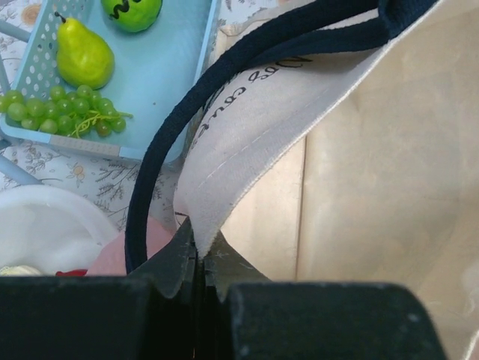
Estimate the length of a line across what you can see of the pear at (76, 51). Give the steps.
Actual span ≈ 6.8 cm
Endpoints: (57, 51), (113, 53)
Apparent span = √((113 − 57)² + (53 − 51)²) = 56 px
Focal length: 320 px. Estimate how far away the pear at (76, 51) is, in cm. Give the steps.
Depth = focal length × actual span ÷ apparent span = 320 × 6.8 ÷ 56 = 38.9 cm
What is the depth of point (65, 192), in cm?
26.2
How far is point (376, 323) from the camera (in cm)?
3.1
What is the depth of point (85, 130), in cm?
38.5
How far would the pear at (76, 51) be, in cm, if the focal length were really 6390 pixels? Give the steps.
Depth = focal length × actual span ÷ apparent span = 6390 × 6.8 ÷ 56 = 775.9 cm
